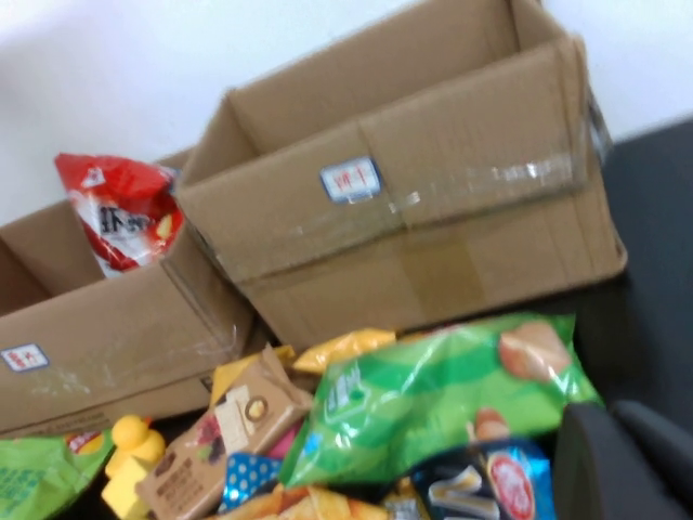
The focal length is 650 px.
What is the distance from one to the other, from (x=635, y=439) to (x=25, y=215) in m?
0.729

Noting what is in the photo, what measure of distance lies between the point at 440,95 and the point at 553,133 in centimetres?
7.3

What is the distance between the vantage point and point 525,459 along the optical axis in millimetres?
342

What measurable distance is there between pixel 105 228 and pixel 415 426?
0.347 metres

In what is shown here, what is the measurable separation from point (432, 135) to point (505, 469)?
204mm

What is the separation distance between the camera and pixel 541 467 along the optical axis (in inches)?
13.22

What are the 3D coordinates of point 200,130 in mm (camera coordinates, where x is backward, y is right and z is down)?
(-659, -143, -146)

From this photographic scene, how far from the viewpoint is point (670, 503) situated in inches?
3.23

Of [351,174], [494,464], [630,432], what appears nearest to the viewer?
[630,432]

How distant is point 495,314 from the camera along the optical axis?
50.9cm

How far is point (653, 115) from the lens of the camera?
0.599m

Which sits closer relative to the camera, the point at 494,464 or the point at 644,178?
the point at 494,464

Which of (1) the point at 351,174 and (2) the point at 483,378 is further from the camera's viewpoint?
(1) the point at 351,174

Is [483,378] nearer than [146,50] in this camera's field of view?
Yes

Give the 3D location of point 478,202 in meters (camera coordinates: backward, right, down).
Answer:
(-0.441, 0.090, -0.050)

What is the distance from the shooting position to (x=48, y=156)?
67.3cm

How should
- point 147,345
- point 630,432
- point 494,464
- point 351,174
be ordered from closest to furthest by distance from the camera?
point 630,432 → point 494,464 → point 351,174 → point 147,345

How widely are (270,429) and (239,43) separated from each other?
0.360 m

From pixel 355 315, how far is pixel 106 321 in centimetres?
19.5

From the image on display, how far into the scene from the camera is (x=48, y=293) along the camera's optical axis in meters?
0.710

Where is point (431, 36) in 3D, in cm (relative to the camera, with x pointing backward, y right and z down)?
(-57.5, 7.6, -20.9)

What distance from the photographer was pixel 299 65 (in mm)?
585

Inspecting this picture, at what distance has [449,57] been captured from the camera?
1.923 ft
